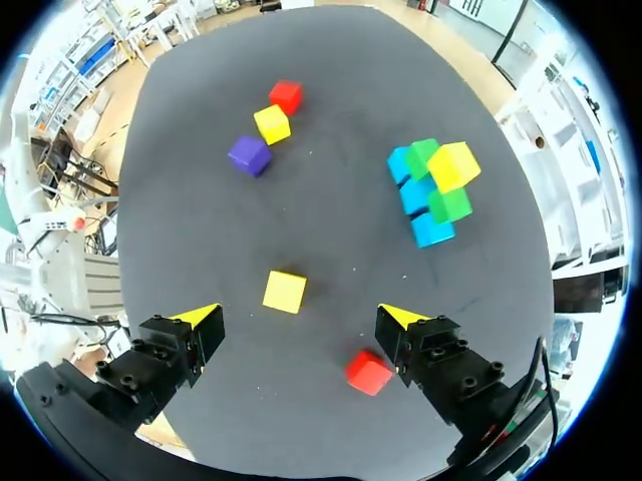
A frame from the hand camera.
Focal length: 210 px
(1) Distance between the point at (325, 188) and the red cube seen at (369, 371) please
Give it in inches. Reply in plain English.
Solution: A string stretched from the point at (325, 188) to the red cube seen at (369, 371) would measure 7.1 in.
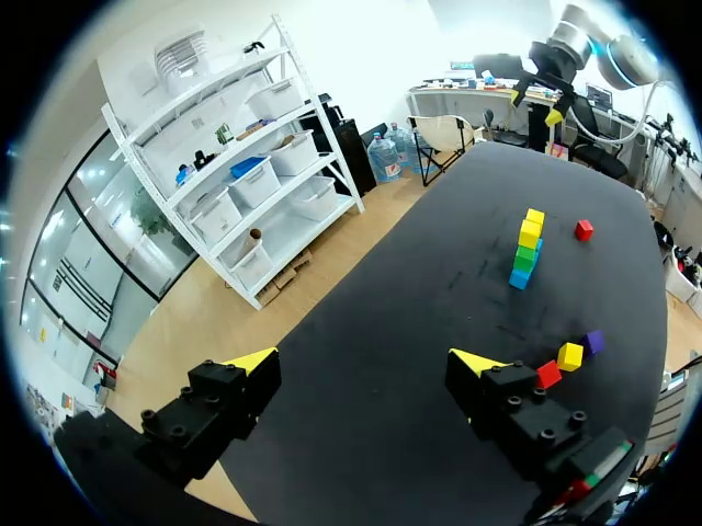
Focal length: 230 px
(2) Distance between the point at (279, 423) and the point at (246, 261) please
Give it in inches. Reply in plain English.
Solution: A string stretched from the point at (279, 423) to the point at (246, 261) would measure 48.0 in.
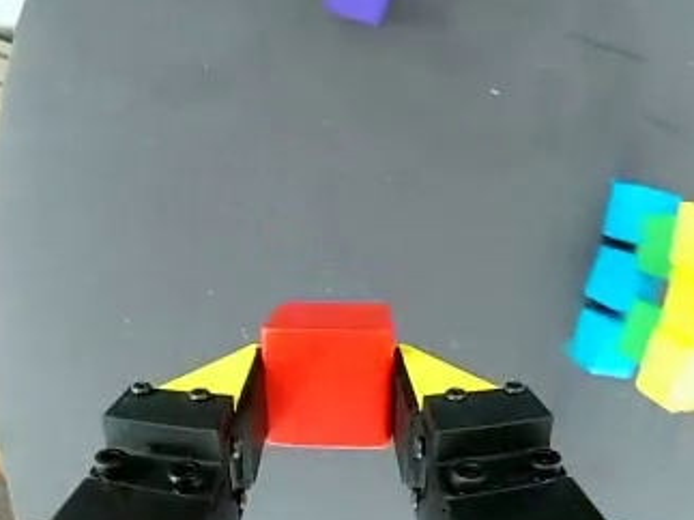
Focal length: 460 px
(3) Distance between the point at (117, 381) and the red cube seen at (327, 387) please
Give it in inches. Reply in plain English.
Solution: A string stretched from the point at (117, 381) to the red cube seen at (327, 387) would measure 8.0 in.
